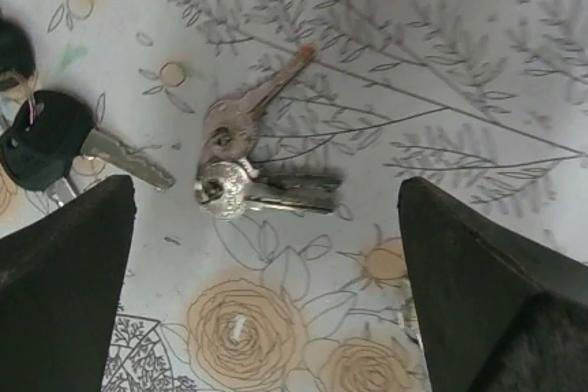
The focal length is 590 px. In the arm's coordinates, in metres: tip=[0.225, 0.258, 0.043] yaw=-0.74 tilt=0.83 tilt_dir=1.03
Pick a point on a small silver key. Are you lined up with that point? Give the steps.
Small silver key: at (232, 190)
Where the gripper would land if lowered vertically: (291, 169)
Gap right in the picture ≈ -0.019 m
Gap up in the picture ≈ -0.006 m
Picture right, in the arm's axes = (cos(yaw), sin(yaw)) = (cos(-0.74), sin(-0.74)) = (0.738, -0.674)
Picture up, in the arm's axes = (-sin(yaw), cos(yaw)) = (0.674, 0.738)
Move = gap right · picture right + gap up · picture up = -0.019 · (0.738, -0.674) + (-0.006) · (0.674, 0.738) = (-0.018, 0.008) m
New position = tip + move = (0.225, 0.258) + (-0.018, 0.008) = (0.207, 0.266) m
Distance to move = √((-0.018)² + 0.008²) = 0.01970 m
Lined up (within 0.02 m)? 0.01970 < 0.02, so yes
